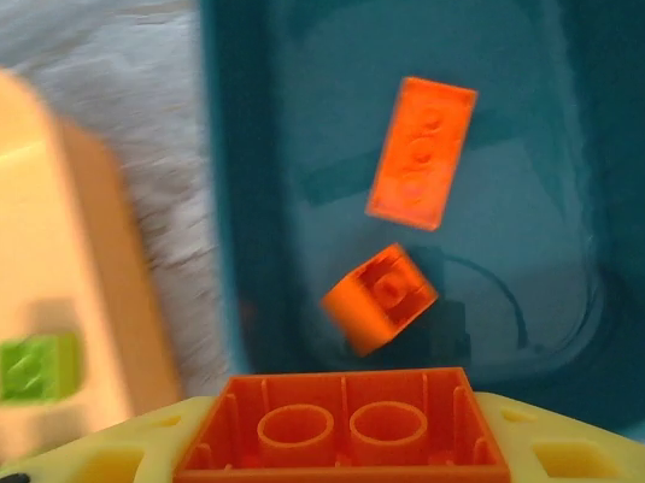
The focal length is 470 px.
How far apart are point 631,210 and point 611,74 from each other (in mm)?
55

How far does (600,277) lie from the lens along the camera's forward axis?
20.0 centimetres

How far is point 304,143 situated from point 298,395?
0.163m

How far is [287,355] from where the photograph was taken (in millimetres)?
199

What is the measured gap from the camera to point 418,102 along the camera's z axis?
213 mm

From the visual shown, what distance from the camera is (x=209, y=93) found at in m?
0.176

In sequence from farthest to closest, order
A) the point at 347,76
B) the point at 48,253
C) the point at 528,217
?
the point at 48,253, the point at 347,76, the point at 528,217

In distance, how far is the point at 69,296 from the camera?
0.251 m

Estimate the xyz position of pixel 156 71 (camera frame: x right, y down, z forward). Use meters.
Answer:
(-0.090, -0.092, 0.255)

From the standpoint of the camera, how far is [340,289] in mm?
204

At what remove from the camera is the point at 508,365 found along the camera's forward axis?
207mm

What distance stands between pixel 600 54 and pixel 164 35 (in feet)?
0.702

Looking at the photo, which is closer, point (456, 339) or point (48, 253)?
point (456, 339)

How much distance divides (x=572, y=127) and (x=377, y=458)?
192 mm

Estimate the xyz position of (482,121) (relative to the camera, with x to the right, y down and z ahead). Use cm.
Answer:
(7.5, -5.6, 21.7)

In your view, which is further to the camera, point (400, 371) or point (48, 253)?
point (48, 253)

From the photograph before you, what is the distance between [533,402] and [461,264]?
0.065m

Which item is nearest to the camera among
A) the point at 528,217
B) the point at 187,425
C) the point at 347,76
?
the point at 187,425

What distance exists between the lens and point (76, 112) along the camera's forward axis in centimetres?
26.3

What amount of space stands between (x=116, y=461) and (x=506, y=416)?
0.063 metres

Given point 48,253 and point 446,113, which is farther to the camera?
point 48,253

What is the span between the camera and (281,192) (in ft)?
0.732

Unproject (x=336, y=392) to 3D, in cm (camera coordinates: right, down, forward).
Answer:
(0.3, 2.8, 8.6)
